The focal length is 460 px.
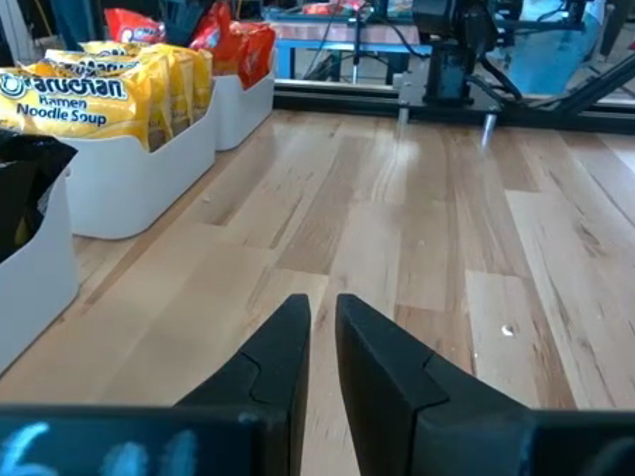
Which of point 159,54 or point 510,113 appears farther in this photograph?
point 510,113

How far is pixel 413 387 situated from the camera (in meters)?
0.07

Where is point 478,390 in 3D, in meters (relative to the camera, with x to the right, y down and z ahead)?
(0.022, 0.021, 0.064)

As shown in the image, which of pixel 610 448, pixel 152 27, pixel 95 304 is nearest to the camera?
pixel 610 448

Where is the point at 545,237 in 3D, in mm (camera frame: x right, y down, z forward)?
(172, -1, 357)

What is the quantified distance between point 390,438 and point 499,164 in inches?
18.05

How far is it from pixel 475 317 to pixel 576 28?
62.71 inches

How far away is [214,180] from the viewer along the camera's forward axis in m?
0.43

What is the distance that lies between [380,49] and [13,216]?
4.913ft

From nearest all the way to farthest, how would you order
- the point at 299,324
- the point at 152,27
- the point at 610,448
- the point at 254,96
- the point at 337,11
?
1. the point at 610,448
2. the point at 299,324
3. the point at 152,27
4. the point at 254,96
5. the point at 337,11

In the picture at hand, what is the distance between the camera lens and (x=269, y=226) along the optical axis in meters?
0.36

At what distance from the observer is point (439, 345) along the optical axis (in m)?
0.25

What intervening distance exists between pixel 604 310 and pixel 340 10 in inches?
62.19

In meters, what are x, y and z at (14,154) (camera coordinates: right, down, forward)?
(-0.151, -0.042, 0.216)

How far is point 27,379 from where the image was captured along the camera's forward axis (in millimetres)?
217

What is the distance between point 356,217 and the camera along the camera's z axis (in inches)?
14.77

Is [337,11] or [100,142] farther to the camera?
[337,11]

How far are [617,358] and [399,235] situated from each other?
15.4 cm

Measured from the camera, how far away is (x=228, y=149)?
1.629 ft

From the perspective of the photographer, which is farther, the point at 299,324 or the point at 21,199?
the point at 21,199

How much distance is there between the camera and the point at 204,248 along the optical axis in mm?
327

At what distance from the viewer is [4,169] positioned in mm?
197

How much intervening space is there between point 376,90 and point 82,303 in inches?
20.38
